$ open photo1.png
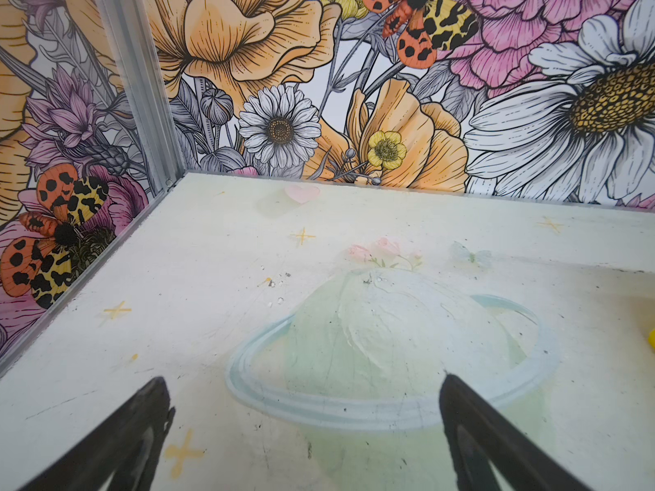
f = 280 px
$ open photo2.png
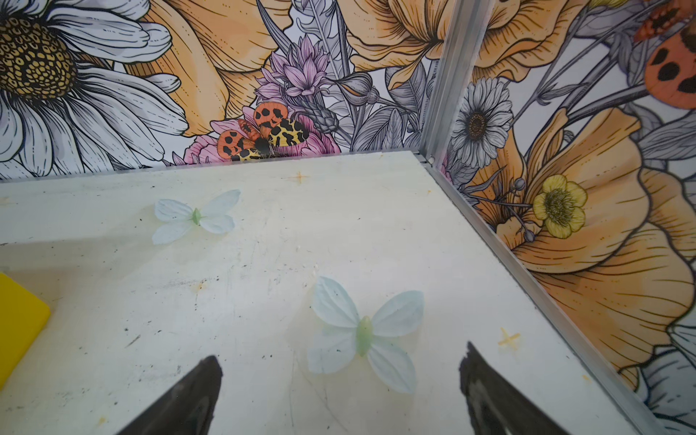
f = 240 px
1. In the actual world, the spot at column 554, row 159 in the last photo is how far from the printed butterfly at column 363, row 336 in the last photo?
Approximately 10.8 in.
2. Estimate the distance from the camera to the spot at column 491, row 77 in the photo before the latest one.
Approximately 14.5 in.
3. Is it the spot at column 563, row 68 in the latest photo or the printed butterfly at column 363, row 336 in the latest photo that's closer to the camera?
The printed butterfly at column 363, row 336 in the latest photo.
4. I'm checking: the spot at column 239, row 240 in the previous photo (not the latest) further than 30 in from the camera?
No.
